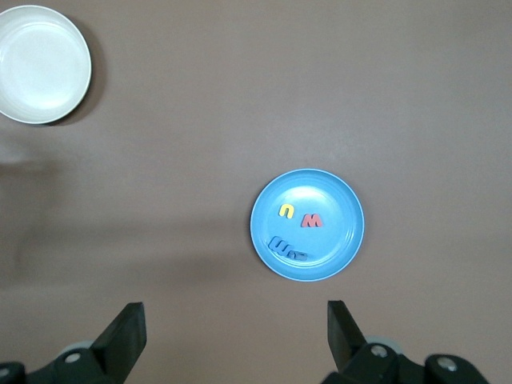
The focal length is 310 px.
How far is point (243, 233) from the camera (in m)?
0.561
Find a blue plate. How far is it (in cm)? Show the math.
Pixel: (306, 218)
Endpoints: (250, 225), (363, 225)
Apparent size = 363 - 250 = 113 px
Physical size ~ 19.7 cm
Depth = focal length * physical size / apparent size = 310 * 19.7 / 113 = 54.0 cm
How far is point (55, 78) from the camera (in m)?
0.546
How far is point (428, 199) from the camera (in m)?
0.556
